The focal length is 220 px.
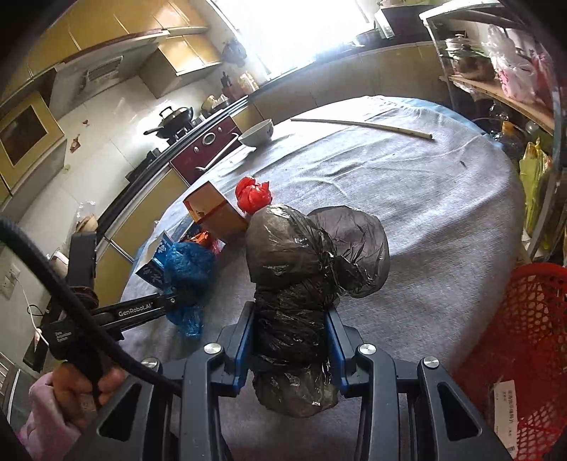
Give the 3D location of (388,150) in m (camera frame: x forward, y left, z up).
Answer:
(0.267, -0.147, 0.144)

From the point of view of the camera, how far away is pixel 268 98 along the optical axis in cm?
132.3

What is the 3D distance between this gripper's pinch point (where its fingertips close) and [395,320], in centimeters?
7.5

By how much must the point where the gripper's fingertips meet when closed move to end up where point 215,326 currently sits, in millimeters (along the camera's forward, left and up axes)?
(87, 78, -46)

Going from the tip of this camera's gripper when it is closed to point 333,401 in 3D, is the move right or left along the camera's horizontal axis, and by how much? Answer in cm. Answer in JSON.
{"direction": "right", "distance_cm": 2.2}

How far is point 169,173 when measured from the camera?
791 mm

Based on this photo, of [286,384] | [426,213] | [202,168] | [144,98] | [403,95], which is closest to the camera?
[286,384]

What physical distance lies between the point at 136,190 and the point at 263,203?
679mm

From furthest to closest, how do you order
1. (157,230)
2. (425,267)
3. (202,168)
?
1. (202,168)
2. (157,230)
3. (425,267)

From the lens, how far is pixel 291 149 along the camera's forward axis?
448 millimetres

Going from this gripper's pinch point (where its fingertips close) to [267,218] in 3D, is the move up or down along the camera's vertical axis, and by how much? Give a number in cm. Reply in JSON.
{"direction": "up", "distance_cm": 5.3}

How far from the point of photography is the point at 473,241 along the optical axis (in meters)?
0.124

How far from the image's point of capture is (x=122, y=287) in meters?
0.587

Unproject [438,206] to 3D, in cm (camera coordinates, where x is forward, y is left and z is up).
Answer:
(16.8, -14.5, 4.2)

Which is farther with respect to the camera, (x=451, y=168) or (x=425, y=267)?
(x=451, y=168)

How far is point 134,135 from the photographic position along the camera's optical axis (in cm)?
108.6

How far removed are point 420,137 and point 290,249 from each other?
0.302 meters

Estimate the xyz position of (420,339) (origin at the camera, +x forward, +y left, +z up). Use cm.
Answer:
(11.3, -8.6, -5.8)

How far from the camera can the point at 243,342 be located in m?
0.084

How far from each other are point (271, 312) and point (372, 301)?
0.086 metres

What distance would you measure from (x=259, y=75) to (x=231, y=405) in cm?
232.7

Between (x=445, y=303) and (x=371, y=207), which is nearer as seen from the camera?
(x=445, y=303)

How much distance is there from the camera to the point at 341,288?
0.109 meters

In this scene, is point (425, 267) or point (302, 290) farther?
point (425, 267)

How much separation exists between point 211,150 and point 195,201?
914mm

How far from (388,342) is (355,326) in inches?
1.12

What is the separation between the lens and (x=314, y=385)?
0.088 meters
